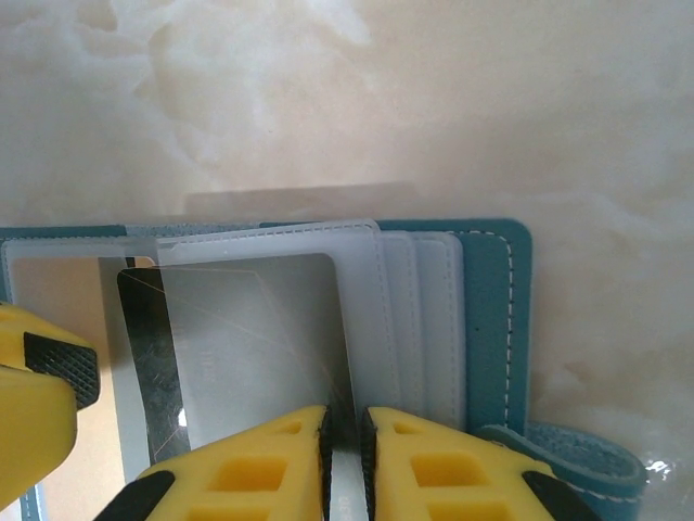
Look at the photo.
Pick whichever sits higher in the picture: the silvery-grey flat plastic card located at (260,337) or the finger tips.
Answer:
The silvery-grey flat plastic card located at (260,337) is higher in the picture.
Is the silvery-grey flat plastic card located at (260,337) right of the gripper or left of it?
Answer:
Going by the photo, left.
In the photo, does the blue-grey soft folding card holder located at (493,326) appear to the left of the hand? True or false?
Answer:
False
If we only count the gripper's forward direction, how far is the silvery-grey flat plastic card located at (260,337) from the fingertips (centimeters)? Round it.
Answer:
Close to 1 centimeter.
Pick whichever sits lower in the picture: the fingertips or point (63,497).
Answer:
Point (63,497) is lower in the picture.
